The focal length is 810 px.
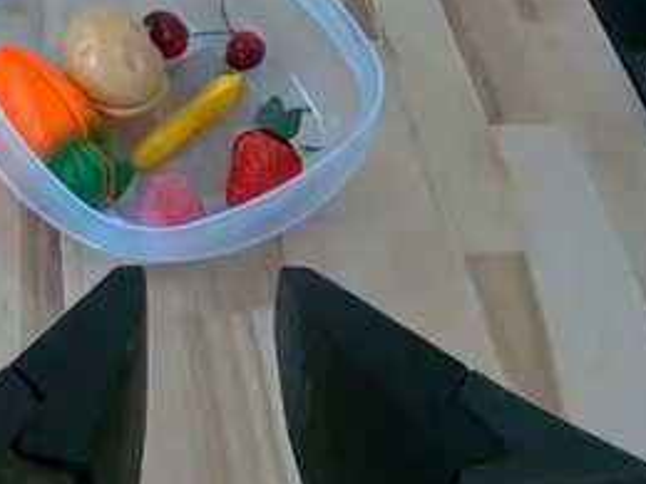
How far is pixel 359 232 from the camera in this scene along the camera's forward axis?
385 mm

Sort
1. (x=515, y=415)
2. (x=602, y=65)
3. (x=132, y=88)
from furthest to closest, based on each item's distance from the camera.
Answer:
(x=602, y=65) > (x=132, y=88) > (x=515, y=415)

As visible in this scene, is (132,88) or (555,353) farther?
(555,353)

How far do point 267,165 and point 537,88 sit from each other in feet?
0.613

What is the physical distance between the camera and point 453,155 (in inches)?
16.69

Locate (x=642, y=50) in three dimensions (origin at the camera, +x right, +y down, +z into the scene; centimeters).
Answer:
(17.7, -11.0, 49.5)

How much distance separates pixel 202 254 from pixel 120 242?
0.037 metres

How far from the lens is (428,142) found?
42.3 centimetres

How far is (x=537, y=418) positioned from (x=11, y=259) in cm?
29.2

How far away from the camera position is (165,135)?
36.2 centimetres

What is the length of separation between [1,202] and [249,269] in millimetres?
113

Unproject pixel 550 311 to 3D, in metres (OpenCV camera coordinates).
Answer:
(0.099, 0.030, 0.397)

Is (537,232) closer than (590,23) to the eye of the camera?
Yes

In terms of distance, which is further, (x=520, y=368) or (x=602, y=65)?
(x=602, y=65)

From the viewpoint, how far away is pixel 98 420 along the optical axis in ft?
0.212

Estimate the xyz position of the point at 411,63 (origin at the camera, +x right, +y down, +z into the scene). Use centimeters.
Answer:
(4.6, -9.7, 44.6)

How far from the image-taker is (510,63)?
46.8 centimetres

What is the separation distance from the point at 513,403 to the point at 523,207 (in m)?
0.356

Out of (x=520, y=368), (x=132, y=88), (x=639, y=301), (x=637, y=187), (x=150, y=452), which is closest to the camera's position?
(x=150, y=452)

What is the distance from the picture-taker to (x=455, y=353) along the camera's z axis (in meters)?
0.372

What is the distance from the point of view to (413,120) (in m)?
0.427

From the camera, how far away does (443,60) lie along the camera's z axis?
17.83 inches

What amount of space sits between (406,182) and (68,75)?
0.559 feet
